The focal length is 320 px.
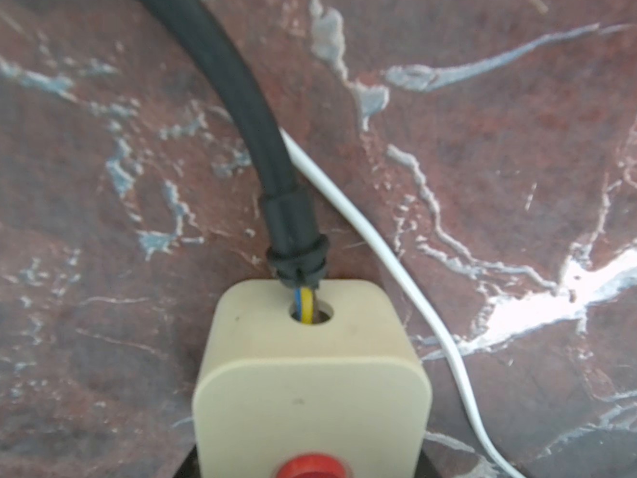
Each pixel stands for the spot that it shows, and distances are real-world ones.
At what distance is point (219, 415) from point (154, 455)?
5.9 centimetres

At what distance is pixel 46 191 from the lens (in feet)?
0.22

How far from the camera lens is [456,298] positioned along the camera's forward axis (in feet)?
0.30

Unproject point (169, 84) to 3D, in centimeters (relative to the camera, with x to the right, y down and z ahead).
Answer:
(-3.0, -2.8, 6.4)

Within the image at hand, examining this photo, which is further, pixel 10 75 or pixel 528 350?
pixel 528 350

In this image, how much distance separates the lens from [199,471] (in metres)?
0.07

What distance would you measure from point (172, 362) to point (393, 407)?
59 mm

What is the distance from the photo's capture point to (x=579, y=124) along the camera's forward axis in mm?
80

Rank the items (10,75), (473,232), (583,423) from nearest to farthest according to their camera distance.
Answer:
(10,75)
(473,232)
(583,423)

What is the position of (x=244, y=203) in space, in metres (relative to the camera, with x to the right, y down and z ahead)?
(-0.017, -0.007, 0.074)

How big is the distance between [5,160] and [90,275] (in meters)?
0.03

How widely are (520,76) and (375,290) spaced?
0.177 feet

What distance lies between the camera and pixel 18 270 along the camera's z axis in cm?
7.1

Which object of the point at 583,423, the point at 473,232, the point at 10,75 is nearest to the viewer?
the point at 10,75

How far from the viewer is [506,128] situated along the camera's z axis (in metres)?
0.08

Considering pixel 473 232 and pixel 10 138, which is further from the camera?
pixel 473 232

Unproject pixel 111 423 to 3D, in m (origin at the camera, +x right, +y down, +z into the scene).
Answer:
(-0.060, 0.050, 0.089)

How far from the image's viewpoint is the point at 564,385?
11.0cm

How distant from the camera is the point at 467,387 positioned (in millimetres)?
103

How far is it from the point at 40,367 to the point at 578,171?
0.14m

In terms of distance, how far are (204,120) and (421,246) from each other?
0.06 m

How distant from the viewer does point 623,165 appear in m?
0.09

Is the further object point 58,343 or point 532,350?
point 532,350
